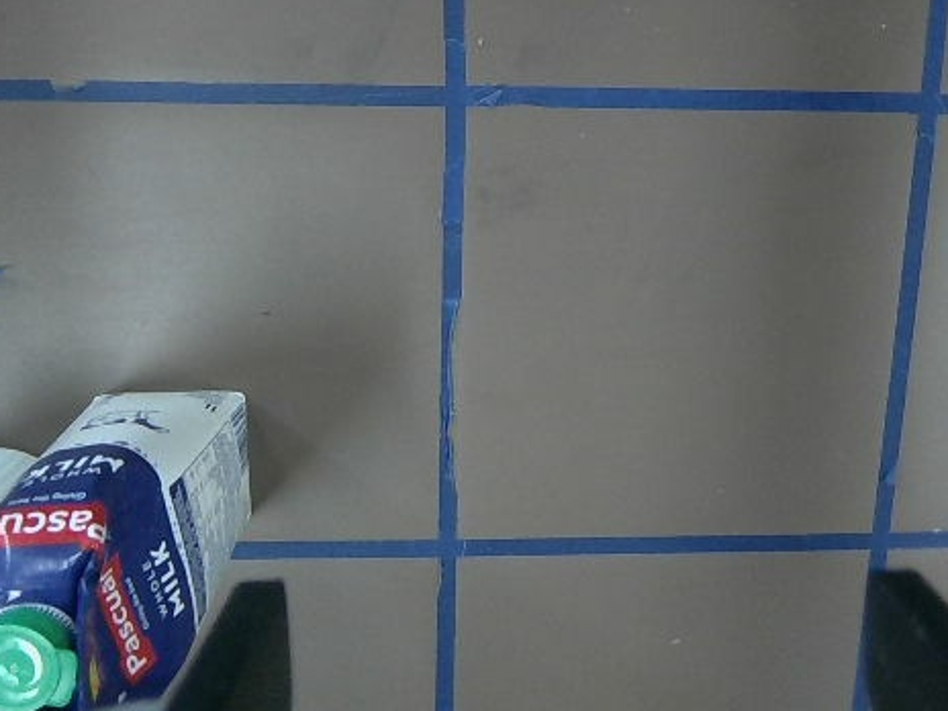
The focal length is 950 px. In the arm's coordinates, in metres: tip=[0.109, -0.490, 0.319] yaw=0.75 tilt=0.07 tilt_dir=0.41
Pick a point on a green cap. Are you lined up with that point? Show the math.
Green cap: pixel (21, 660)
Where the gripper would land: (483, 285)
Gap right in the picture ≈ -0.153 m
Gap up in the picture ≈ -0.080 m
Picture right, in the arm's axes = (cos(yaw), sin(yaw)) = (cos(0.75), sin(0.75)) = (0.732, 0.682)
Picture up, in the arm's axes = (-sin(yaw), cos(yaw)) = (-0.682, 0.732)
Move = gap right × picture right + gap up × picture up = -0.153 × (0.732, 0.682) + (-0.080) × (-0.682, 0.732) = (-0.057, -0.163) m
New position = tip + move = (0.109, -0.490) + (-0.057, -0.163) = (0.052, -0.653) m
Length of the move = √((-0.057)² + (-0.163)²) = 0.173 m
Lined up (within 0.02 m)? 0.173 ≥ 0.02, so no
